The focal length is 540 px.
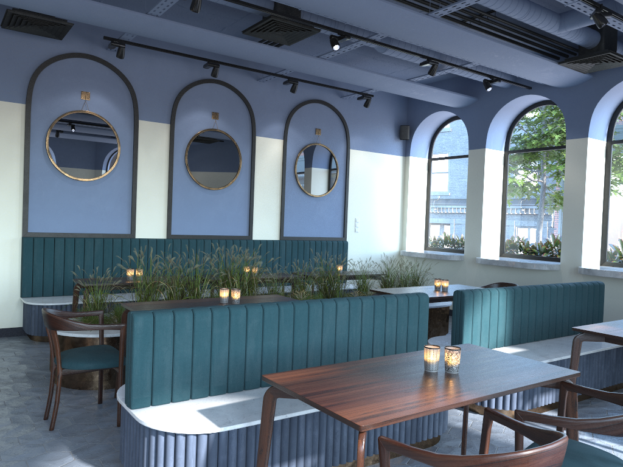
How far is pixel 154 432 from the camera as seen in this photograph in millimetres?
2642

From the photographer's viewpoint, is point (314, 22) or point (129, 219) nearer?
point (314, 22)

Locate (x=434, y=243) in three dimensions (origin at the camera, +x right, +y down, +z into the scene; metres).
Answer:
(2.23, 0.18, 9.77)

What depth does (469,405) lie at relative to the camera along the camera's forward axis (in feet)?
14.1

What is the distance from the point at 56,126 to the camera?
640cm

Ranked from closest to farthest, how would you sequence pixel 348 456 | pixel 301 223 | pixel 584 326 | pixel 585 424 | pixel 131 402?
pixel 585 424
pixel 131 402
pixel 348 456
pixel 584 326
pixel 301 223

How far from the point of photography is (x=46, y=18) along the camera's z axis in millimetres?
5513

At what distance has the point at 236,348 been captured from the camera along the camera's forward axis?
311 centimetres

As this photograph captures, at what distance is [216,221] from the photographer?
25.1 feet

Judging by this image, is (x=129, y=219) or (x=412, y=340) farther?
(x=129, y=219)

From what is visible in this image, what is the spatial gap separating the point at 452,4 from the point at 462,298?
2.70m

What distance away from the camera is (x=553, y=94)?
7.41 m

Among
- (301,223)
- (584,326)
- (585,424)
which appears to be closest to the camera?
(585,424)

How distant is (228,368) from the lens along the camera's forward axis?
3.10m

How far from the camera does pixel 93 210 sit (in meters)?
6.69

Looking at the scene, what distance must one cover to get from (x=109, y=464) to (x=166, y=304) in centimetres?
136

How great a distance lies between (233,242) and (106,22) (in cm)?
336

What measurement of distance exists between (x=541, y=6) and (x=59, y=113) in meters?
5.49

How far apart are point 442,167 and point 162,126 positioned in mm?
4992

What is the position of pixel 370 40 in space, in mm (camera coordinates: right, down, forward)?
(645, -2123, 5930)

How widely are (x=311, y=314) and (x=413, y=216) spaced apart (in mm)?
6654

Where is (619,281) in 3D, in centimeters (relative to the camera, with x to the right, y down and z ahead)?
(380, 59, 666)
